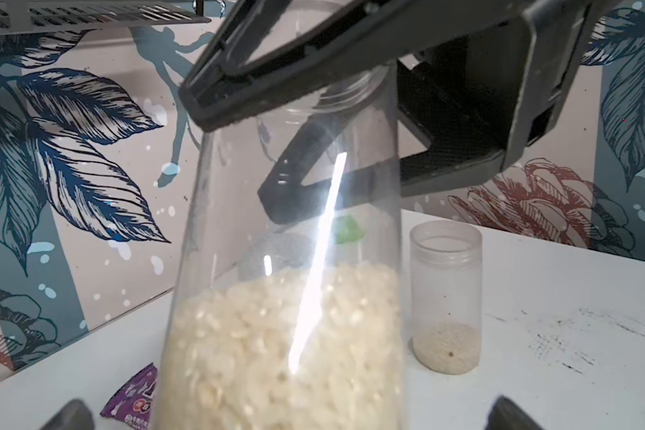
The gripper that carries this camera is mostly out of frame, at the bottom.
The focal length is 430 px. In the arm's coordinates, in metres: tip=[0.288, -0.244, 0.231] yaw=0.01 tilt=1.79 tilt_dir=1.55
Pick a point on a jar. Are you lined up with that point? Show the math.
Jar: at (281, 413)
Going straight down, the gripper lands at: (285, 415)
Offset right in the picture ≈ 0.001 m
Offset up in the picture ≈ -0.018 m
Picture right, in the arm's axes = (cos(yaw), sin(yaw)) = (cos(0.01), sin(0.01)) = (1.000, 0.010)
Picture up, in the arm's axes = (-sin(yaw), cos(yaw)) = (-0.010, 1.000)
Move = offset right × picture right + offset up × picture up = 0.001 × (1.000, 0.010) + (-0.018) × (-0.010, 1.000) = (0.001, -0.018) m
Goal = tip + move = (0.288, -0.244) + (0.001, -0.018) = (0.289, -0.262) m
Distance to move = √(0.001² + (-0.018)²) = 0.018 m
Lined up (within 0.02 m)? 0.018 < 0.02, so yes
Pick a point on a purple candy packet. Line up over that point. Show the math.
Purple candy packet: at (128, 407)
Going straight down, the gripper lands at: (285, 415)
Offset right in the picture ≈ -0.166 m
Offset up in the picture ≈ 0.252 m
Picture right, in the arm's axes = (cos(yaw), sin(yaw)) = (cos(0.01), sin(0.01)) = (1.000, 0.010)
Picture up, in the arm's axes = (-sin(yaw), cos(yaw)) = (-0.010, 1.000)
Move = offset right × picture right + offset up × picture up = -0.166 × (1.000, 0.010) + 0.252 × (-0.010, 1.000) = (-0.169, 0.250) m
Goal = tip + move = (0.288, -0.244) + (-0.169, 0.250) = (0.119, 0.006) m
Distance to move = √((-0.169)² + 0.250²) = 0.302 m
Lined up to begin with (within 0.02 m)? 0.302 ≥ 0.02, so no
